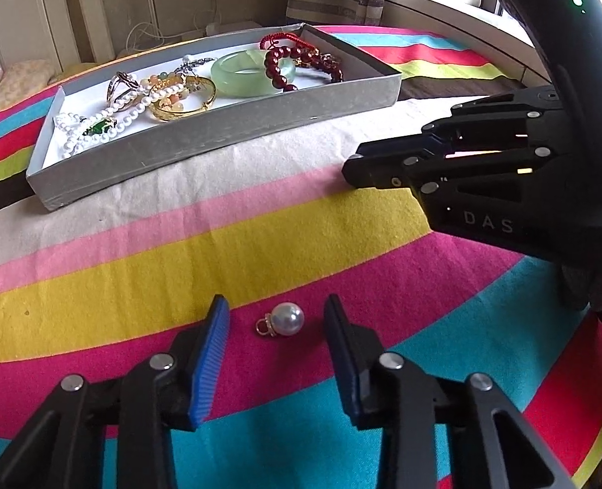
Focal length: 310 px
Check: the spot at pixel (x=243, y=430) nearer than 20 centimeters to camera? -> yes
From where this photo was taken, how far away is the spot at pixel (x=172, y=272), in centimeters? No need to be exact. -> 14
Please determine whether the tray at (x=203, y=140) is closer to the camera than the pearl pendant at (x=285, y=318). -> no
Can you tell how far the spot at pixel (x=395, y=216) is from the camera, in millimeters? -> 168
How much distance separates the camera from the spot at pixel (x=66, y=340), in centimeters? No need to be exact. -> 11
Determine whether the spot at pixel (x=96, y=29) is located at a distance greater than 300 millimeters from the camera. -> yes
